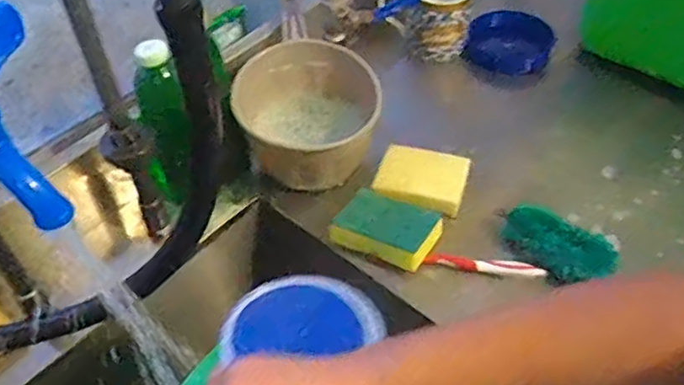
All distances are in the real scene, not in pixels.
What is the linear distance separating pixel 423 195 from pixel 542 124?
0.850 feet

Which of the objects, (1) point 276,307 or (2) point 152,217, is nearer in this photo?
(1) point 276,307

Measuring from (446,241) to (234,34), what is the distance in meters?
0.410

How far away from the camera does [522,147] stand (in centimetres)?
81.7

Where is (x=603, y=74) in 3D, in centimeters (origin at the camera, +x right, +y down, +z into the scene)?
(36.3, -16.4, 87.9)

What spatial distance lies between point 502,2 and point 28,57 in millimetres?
835

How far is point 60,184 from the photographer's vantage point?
26.84 inches

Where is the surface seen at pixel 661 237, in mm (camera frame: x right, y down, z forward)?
(352, 49, 700)

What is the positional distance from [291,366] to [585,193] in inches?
19.44

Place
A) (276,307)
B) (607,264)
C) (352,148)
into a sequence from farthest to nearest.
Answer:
(352,148) → (607,264) → (276,307)

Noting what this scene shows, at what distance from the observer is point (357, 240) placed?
0.678m

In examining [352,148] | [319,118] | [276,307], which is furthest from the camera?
[319,118]

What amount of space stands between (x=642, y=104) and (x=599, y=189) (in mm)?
168

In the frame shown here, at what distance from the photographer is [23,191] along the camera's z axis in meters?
0.316

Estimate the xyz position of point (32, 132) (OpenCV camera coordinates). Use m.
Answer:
(-0.380, -0.073, 0.776)

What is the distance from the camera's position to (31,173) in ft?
1.042

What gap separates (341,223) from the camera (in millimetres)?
685

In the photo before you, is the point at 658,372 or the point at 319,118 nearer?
the point at 658,372

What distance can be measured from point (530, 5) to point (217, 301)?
0.822m

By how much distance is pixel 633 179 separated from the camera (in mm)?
764

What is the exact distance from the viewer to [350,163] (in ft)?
2.397

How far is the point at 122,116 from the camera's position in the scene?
60.9 cm

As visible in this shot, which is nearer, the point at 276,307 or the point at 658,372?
the point at 658,372
